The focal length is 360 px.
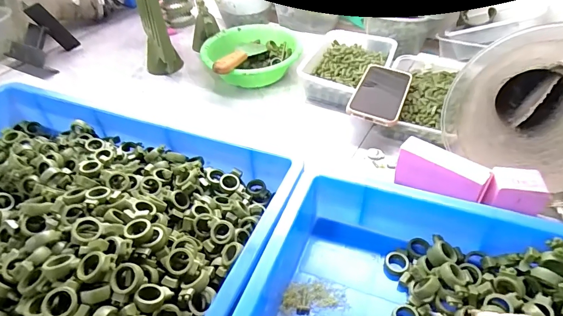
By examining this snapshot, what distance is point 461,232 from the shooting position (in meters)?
0.409

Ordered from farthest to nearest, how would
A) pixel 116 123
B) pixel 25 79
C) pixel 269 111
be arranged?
1. pixel 25 79
2. pixel 269 111
3. pixel 116 123

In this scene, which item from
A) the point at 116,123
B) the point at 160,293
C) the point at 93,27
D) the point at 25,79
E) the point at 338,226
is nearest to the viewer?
the point at 160,293

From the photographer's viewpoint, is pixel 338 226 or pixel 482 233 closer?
pixel 482 233

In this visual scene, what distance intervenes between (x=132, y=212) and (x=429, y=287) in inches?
12.62

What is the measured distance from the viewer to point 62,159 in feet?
1.636

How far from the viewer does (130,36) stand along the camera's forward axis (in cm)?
92.6

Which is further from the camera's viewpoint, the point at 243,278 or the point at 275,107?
the point at 275,107

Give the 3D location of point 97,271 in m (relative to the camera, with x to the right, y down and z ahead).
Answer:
(-0.160, 0.099, 0.315)

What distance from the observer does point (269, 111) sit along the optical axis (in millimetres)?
695

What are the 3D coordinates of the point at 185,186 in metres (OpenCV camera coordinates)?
(-0.120, 0.035, 0.456)

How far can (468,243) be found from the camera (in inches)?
16.21

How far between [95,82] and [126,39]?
234 mm

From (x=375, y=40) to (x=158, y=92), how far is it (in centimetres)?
46.5

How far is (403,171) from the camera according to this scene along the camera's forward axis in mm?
494

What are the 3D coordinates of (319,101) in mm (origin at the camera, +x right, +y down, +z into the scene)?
(71, -106, 682)

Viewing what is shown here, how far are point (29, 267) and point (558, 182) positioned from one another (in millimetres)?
595

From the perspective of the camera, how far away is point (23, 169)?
47.9 centimetres

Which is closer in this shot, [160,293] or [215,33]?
[160,293]

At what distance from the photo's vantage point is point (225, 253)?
1.291 feet

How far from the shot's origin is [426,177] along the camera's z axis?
18.51 inches

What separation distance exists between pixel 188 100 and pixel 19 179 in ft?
1.012

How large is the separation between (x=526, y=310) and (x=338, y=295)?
0.584 ft
